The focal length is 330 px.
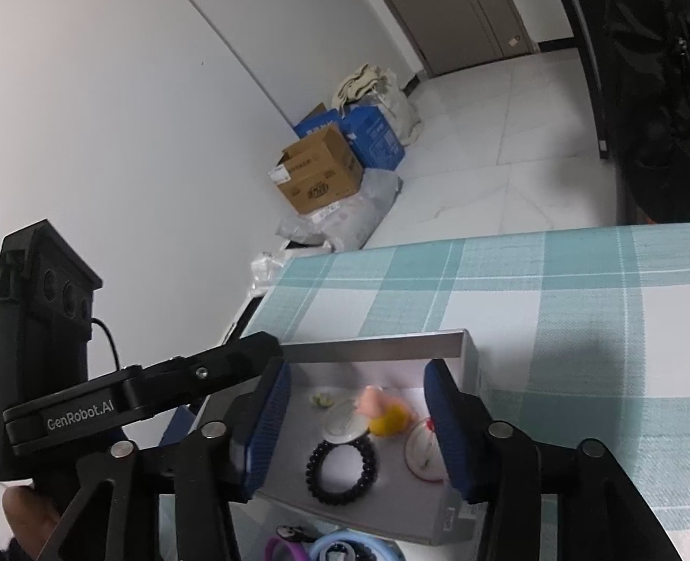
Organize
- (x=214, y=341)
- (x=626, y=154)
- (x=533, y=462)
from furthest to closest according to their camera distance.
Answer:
1. (x=214, y=341)
2. (x=626, y=154)
3. (x=533, y=462)

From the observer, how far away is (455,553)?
0.12 meters

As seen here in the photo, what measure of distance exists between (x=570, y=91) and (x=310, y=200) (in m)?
1.28

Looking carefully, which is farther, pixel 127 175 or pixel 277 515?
pixel 127 175

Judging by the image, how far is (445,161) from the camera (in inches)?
46.70

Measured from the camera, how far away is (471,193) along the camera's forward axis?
97.2cm

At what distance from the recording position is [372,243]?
108.6 cm

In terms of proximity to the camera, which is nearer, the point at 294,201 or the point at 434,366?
the point at 434,366

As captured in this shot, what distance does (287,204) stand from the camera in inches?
49.20

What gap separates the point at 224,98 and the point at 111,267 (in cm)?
71.3

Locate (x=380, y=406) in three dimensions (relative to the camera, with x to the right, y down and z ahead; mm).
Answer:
(20, 75, 182)

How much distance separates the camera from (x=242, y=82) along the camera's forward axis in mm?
1059

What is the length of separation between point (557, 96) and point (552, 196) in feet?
2.46

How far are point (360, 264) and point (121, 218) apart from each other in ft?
2.75

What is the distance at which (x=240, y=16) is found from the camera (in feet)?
3.29

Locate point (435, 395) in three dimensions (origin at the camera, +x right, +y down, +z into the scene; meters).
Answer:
(0.029, 0.037, 0.098)

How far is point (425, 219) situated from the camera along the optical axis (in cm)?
101.7

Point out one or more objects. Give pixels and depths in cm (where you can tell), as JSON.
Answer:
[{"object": "black beaded bracelet", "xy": [342, 468]}, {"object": "white ring holder", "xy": [345, 422]}, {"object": "grey tray", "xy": [450, 512], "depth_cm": 9.7}]
